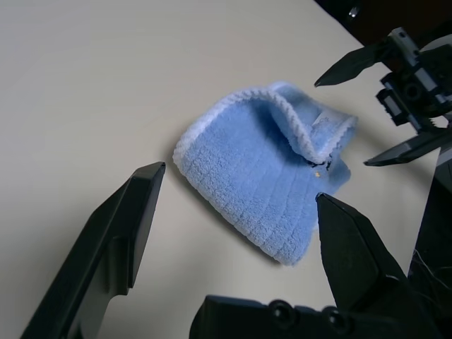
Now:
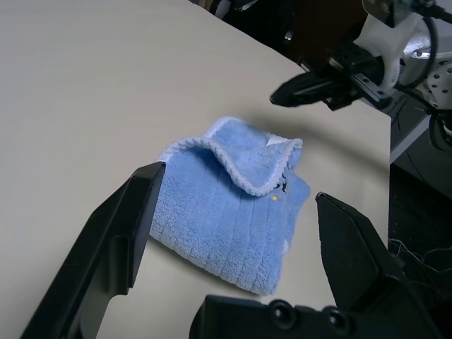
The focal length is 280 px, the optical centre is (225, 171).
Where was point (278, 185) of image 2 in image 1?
[323, 162]
